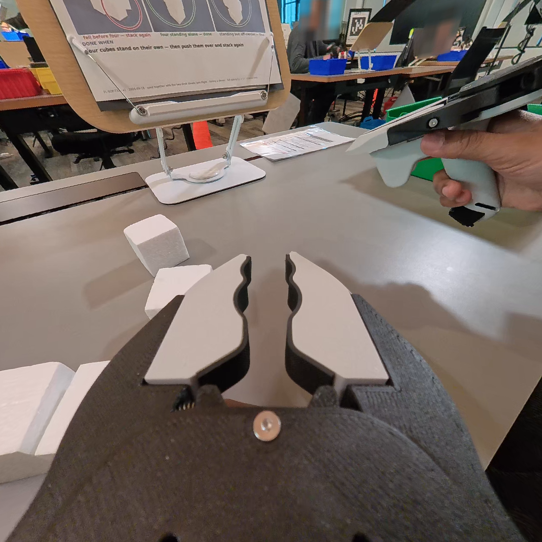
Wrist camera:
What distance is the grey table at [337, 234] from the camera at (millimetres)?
325
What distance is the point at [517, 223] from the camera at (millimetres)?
328
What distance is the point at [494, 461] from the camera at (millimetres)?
184
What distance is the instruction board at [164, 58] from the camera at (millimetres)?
307
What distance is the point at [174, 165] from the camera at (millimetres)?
554
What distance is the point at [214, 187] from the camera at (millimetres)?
447
